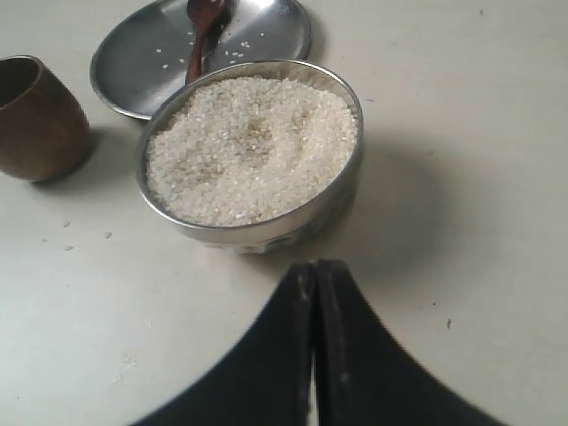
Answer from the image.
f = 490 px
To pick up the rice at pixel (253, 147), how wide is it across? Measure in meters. About 0.124m
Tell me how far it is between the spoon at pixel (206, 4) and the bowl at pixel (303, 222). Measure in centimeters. About 31.8cm
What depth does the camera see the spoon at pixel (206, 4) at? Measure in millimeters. About 495mm
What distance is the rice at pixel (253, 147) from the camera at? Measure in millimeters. About 314mm
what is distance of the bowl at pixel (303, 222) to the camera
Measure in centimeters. About 26.2cm
